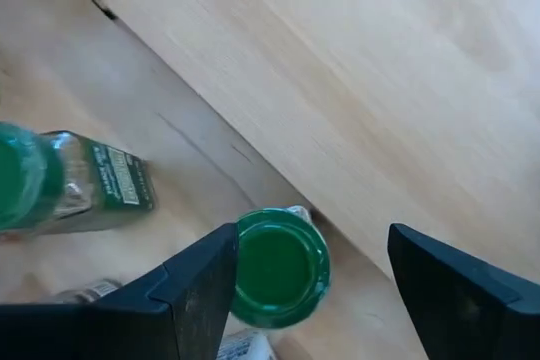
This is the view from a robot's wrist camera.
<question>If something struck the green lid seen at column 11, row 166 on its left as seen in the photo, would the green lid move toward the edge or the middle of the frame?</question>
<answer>The middle</answer>
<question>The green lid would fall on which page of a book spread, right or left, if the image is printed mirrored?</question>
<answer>Right</answer>
